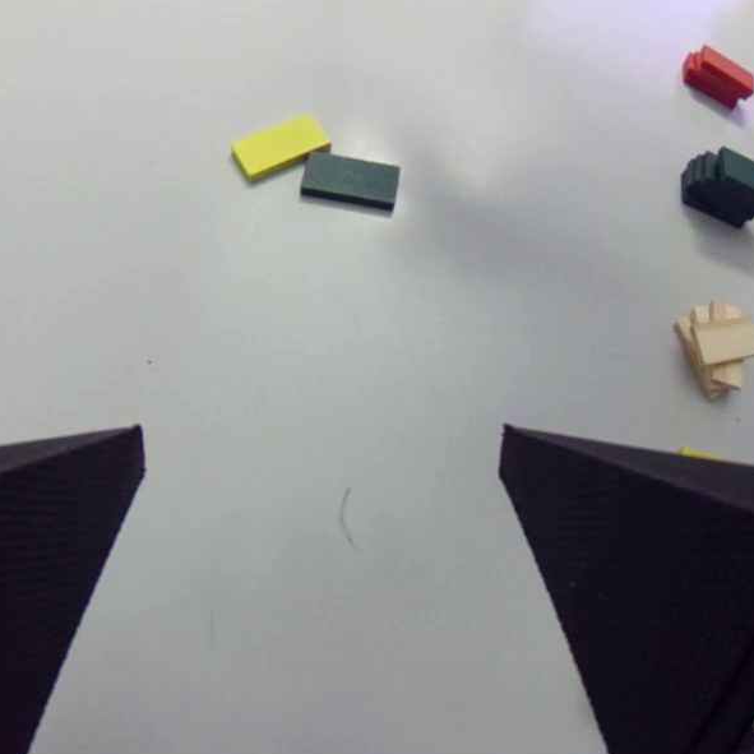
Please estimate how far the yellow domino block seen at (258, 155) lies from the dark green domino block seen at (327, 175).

Straight line: 33 mm.

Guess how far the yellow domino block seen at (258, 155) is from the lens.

About 257 mm.

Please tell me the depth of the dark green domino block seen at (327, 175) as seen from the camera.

About 254 mm.

